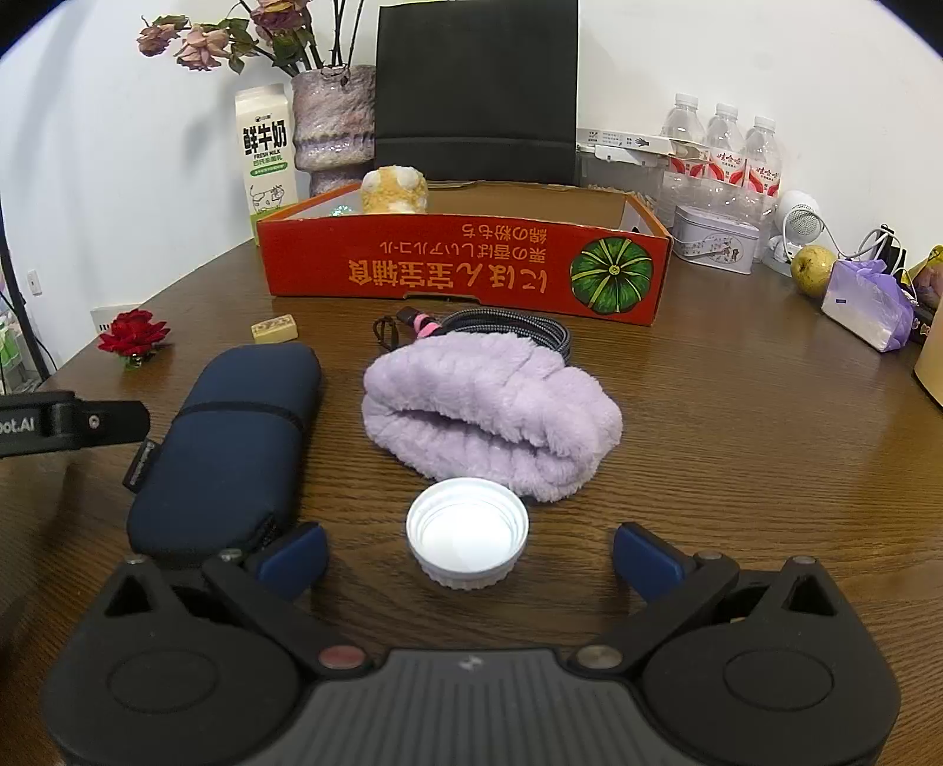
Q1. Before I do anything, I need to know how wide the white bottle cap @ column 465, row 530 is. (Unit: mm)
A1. ~39 mm

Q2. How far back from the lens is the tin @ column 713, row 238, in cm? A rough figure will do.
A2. ~43 cm

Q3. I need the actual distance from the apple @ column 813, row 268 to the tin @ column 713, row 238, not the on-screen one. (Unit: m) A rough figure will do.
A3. ~0.14 m

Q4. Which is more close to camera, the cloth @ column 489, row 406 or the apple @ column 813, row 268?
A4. the cloth

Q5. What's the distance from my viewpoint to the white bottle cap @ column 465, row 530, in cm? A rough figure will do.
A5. ~14 cm

